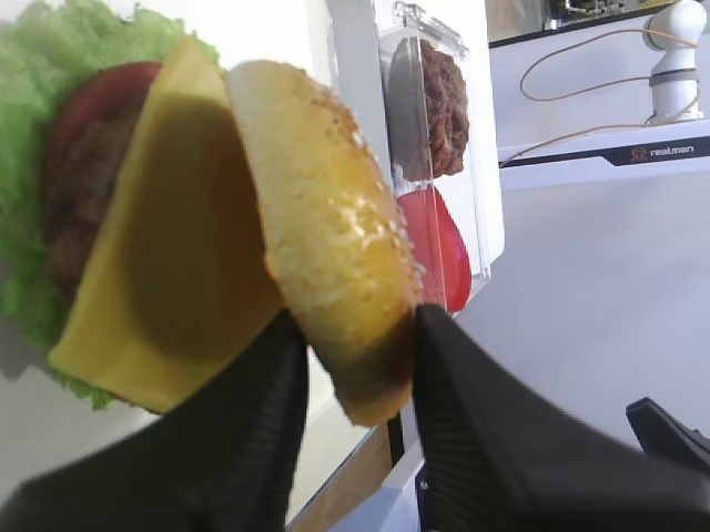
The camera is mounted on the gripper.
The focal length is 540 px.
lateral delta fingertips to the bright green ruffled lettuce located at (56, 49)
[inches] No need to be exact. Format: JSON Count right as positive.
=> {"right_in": -3}
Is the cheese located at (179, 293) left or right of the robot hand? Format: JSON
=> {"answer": "left"}
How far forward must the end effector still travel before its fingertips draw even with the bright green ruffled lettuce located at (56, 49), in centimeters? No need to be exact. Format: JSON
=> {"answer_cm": 4}
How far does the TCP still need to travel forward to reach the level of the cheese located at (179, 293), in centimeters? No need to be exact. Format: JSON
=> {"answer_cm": 1}
